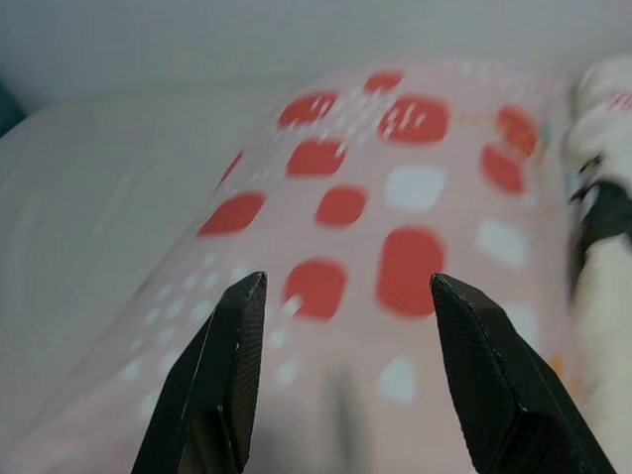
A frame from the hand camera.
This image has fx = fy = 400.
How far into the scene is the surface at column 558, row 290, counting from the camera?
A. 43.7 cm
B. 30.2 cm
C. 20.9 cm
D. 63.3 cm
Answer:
B. 30.2 cm
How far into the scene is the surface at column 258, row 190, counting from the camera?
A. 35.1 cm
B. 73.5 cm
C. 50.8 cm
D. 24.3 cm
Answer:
A. 35.1 cm
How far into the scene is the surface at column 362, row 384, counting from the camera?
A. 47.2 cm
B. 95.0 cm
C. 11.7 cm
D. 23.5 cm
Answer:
D. 23.5 cm
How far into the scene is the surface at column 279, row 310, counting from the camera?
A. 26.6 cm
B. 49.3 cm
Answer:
A. 26.6 cm
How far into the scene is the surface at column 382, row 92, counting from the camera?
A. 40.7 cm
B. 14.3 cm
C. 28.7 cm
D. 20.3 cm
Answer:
A. 40.7 cm
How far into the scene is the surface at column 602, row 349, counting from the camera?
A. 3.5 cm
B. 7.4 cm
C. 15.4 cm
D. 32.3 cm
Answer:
D. 32.3 cm
